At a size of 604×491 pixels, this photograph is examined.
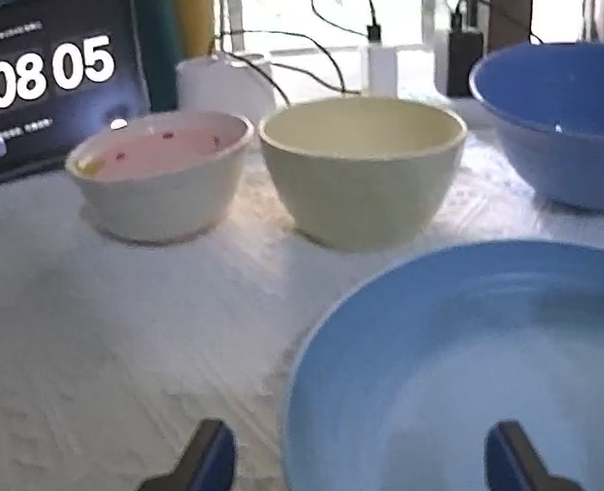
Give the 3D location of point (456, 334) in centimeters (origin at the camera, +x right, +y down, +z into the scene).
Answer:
(6.4, 3.7, 20.8)

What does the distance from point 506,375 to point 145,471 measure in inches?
5.79

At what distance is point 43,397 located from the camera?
21.0cm

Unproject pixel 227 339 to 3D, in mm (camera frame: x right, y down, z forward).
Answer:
(-35, 43, 239)

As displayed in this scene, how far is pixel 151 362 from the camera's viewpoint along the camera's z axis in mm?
227

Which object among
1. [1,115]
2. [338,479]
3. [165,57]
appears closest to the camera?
[338,479]

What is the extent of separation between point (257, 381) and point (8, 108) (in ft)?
1.242

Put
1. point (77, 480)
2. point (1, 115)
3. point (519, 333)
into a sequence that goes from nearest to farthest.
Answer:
point (77, 480), point (519, 333), point (1, 115)

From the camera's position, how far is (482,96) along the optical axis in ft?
1.070

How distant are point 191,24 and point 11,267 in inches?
12.10

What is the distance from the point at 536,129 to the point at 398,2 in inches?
74.71

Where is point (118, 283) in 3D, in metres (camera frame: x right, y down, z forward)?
(-0.105, 0.019, 0.283)

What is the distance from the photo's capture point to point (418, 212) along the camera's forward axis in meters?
0.277

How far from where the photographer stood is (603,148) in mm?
249

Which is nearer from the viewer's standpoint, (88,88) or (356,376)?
(356,376)

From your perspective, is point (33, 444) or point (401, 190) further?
point (401, 190)

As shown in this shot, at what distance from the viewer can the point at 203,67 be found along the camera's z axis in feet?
1.474

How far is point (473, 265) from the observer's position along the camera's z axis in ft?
0.726

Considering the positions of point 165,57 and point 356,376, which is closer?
point 356,376

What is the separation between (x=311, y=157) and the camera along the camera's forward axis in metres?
0.253

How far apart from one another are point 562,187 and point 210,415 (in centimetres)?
24.6

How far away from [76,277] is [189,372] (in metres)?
0.117

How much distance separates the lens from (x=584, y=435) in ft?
0.537
